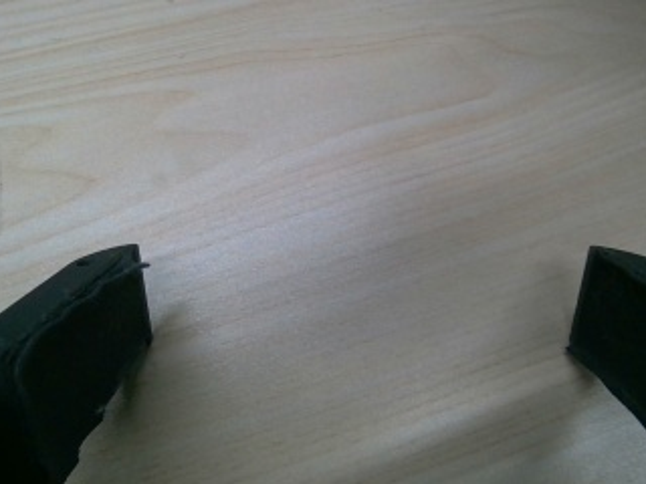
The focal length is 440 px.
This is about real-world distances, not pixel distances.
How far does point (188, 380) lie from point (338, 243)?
4.6 cm

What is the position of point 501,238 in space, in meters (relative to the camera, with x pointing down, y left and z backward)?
(-0.001, -0.044, -0.108)

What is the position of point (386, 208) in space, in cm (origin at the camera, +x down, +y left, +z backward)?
(-0.8, -1.6, -11.2)

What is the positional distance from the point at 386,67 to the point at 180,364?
102mm

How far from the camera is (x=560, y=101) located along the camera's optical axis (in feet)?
0.42

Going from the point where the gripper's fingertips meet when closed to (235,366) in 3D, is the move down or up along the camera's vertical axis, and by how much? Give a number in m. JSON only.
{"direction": "down", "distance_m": 0.019}

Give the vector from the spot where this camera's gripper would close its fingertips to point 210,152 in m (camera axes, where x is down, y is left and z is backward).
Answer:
(-0.032, 0.040, -0.006)

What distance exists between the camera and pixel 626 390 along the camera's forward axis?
74 millimetres

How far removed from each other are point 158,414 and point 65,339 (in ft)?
0.12

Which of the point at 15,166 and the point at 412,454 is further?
the point at 15,166

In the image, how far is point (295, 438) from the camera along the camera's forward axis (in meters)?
0.09

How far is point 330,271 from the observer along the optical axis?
4.11 inches

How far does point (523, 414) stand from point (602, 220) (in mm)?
54

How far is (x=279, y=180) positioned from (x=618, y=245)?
8.7 centimetres

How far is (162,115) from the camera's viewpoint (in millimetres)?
125

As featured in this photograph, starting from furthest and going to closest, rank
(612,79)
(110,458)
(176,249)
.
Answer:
(612,79)
(176,249)
(110,458)

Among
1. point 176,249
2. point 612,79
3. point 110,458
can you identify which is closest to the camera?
point 110,458

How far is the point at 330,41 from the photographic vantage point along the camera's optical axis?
13.8cm

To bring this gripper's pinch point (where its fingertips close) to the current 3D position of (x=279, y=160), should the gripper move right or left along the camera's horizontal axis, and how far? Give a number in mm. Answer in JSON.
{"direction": "left", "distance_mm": 21}

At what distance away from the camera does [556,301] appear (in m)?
0.10

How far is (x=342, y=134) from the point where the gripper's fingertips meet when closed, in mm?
39

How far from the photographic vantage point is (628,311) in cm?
7.3

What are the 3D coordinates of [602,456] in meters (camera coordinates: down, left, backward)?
(0.043, -0.056, -0.087)

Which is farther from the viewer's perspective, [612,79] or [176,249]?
[612,79]

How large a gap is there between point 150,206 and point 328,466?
0.245ft

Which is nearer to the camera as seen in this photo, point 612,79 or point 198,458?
point 198,458

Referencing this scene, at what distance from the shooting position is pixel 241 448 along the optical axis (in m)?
0.09
